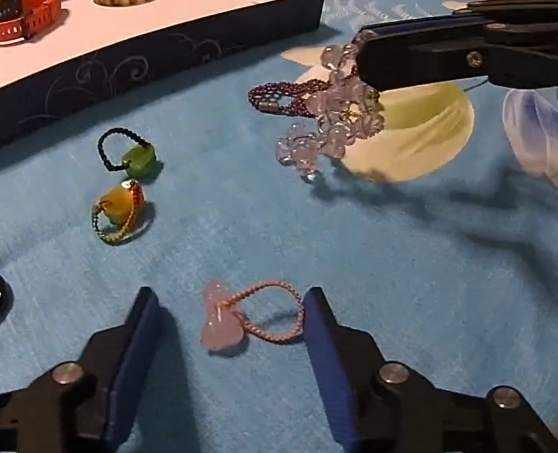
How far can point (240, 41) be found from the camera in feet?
0.746

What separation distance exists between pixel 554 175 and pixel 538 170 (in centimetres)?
1.5

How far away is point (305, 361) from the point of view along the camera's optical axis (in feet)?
0.407

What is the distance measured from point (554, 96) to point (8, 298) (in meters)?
0.405

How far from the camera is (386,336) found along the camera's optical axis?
0.133m

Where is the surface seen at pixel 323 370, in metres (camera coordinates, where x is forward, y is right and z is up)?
(0.099, 0.012, -0.038)

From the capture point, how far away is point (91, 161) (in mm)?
161

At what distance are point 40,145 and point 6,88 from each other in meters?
0.034

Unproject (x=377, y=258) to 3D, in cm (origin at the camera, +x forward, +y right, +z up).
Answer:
(15.3, 3.9, -1.3)

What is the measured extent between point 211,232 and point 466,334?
0.107 metres

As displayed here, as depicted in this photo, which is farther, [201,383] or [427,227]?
[427,227]

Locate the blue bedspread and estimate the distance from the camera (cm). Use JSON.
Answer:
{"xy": [387, 271], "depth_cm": 15.0}

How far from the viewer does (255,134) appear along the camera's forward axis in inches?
7.36

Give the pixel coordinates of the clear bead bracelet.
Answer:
(326, 119)

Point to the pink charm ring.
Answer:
[245,313]

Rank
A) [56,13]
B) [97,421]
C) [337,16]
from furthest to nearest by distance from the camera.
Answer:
[337,16], [56,13], [97,421]

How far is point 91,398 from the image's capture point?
70 mm

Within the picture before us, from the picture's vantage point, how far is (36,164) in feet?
0.508

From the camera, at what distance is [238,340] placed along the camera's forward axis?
0.125 metres

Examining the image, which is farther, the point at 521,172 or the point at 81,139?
the point at 521,172
